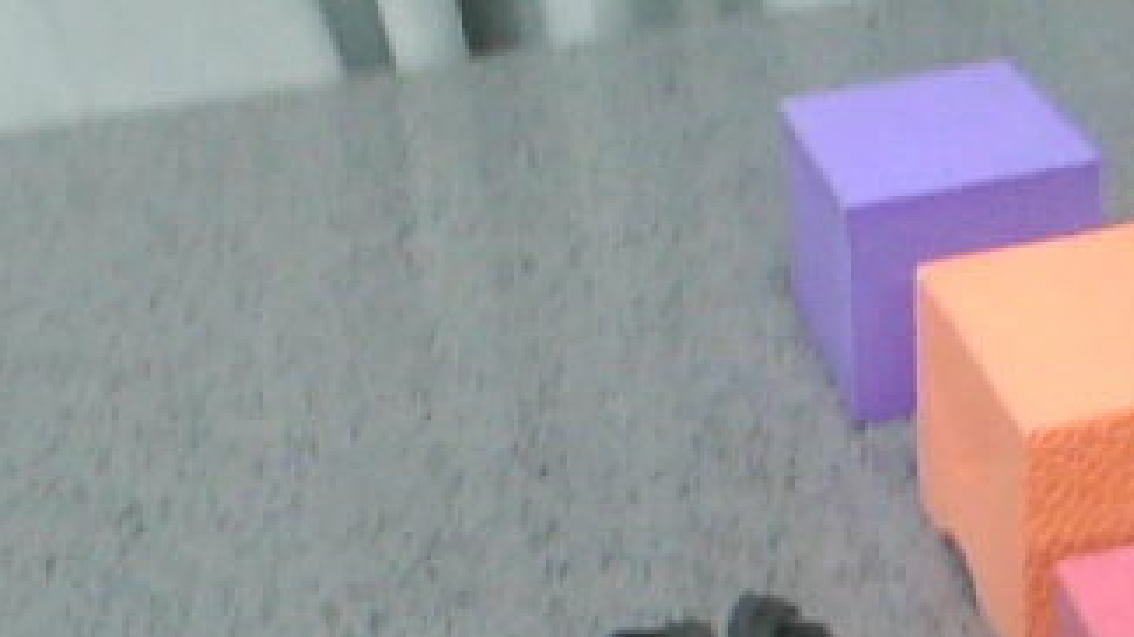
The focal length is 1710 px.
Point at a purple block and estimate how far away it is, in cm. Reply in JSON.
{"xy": [932, 166], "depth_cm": 39.2}
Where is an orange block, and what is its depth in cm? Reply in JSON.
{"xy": [1118, 393], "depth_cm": 30.9}
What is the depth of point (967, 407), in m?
0.34
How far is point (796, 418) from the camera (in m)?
0.42
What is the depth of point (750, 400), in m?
0.42
